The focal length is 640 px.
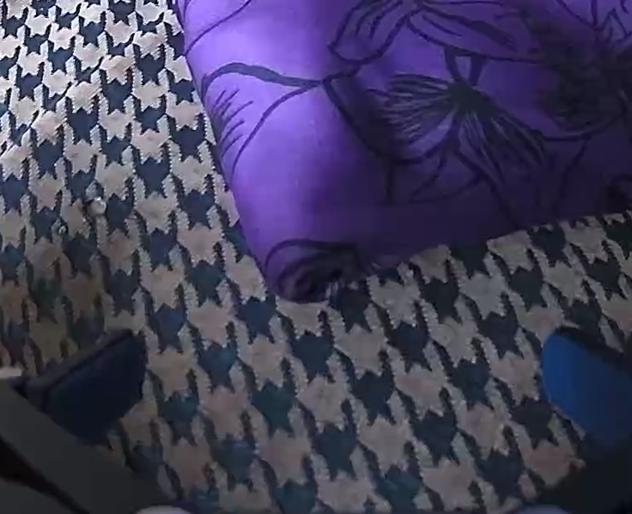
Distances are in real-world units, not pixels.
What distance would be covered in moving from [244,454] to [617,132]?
18.0 centimetres

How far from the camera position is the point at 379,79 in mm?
226

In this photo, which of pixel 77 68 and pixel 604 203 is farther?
pixel 77 68

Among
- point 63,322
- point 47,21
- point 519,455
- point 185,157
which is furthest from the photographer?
point 47,21

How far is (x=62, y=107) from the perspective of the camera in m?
0.273

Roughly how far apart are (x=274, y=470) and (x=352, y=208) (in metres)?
0.089

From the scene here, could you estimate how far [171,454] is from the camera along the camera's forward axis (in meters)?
0.206

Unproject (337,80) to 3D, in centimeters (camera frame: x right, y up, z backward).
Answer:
(0.7, 6.1, -21.6)

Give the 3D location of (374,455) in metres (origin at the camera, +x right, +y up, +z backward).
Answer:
(0.018, -0.065, -0.200)

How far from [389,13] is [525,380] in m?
0.151

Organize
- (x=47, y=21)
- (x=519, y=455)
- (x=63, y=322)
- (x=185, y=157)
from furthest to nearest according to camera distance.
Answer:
(x=47, y=21), (x=185, y=157), (x=63, y=322), (x=519, y=455)

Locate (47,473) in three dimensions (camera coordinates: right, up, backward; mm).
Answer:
(-33, -27, -71)

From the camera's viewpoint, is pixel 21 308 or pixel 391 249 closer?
pixel 391 249

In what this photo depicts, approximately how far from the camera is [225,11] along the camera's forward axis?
0.239 m

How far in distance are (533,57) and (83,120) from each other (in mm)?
200

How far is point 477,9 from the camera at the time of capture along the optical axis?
9.89 inches

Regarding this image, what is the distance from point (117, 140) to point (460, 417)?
0.603 feet

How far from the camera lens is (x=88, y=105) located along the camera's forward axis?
277mm

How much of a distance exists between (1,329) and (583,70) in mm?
263

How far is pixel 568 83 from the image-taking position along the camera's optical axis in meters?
0.232

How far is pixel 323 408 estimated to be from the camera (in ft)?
0.686

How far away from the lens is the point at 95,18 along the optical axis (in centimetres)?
31.0

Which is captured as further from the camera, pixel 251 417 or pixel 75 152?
pixel 75 152
